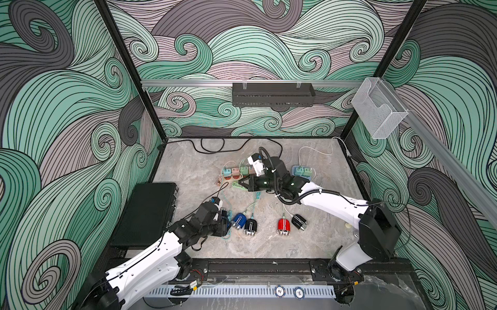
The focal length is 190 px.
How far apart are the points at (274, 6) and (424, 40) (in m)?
0.586
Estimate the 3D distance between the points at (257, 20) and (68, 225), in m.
1.008
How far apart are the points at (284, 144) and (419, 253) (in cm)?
77.6
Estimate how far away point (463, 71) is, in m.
0.588
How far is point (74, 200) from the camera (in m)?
0.628
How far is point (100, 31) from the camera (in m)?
0.740
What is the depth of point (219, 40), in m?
0.838
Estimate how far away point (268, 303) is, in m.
0.696
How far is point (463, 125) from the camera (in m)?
0.588
